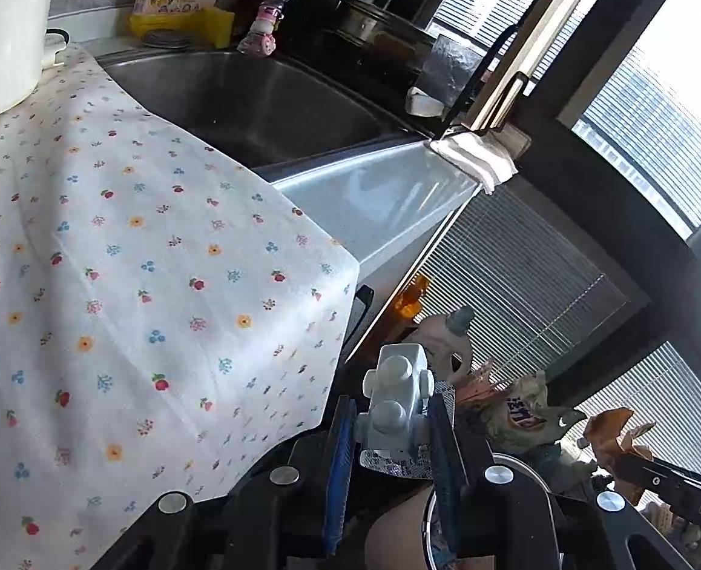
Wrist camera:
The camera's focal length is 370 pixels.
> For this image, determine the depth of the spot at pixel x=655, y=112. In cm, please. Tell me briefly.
Depth: 44.7 centimetres.
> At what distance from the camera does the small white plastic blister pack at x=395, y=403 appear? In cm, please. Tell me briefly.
Roughly 11.0 centimetres from the viewpoint.
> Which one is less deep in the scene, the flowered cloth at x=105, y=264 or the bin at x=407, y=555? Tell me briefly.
Closer: the flowered cloth
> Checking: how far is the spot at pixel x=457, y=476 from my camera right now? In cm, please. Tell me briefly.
7.1 centimetres from the camera.
